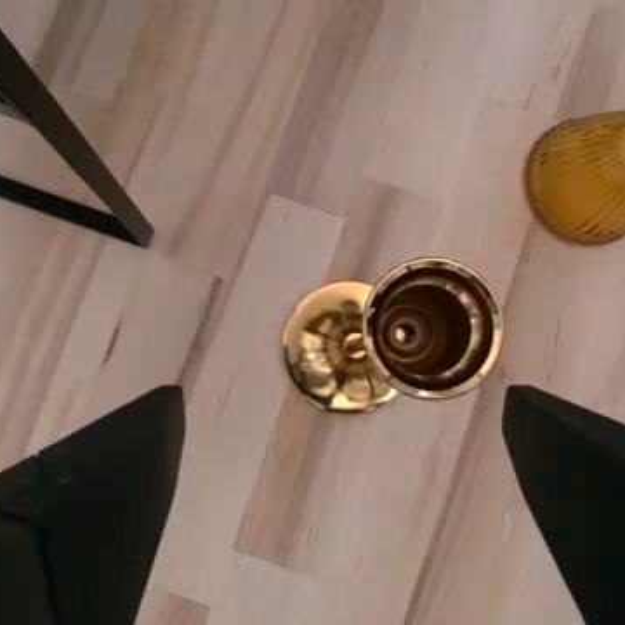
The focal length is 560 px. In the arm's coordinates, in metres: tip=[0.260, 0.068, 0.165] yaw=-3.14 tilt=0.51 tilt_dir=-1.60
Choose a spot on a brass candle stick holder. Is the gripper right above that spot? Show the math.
Brass candle stick holder: at (407, 330)
Going straight down, the gripper lands at: (313, 413)
Offset right in the image ≈ 0.017 m
Offset up in the image ≈ 0.021 m
Image right, in the arm's axes = (cos(yaw), sin(yaw)) = (cos(-3.14), sin(-3.14)) = (-1.000, -0.002)
Image up, in the arm's axes = (-sin(yaw), cos(yaw)) = (0.002, -1.000)
Move = offset right × image right + offset up × image up = 0.017 × (-1.000, -0.002) + 0.021 × (0.002, -1.000) = (-0.017, -0.021) m
Goal = tip + move = (0.260, 0.068) + (-0.017, -0.021) = (0.243, 0.047) m
Distance to move = √((-0.017)² + (-0.021)²) = 0.027 m
Lined up (within 0.02 m)? 0.027 ≥ 0.02, so no
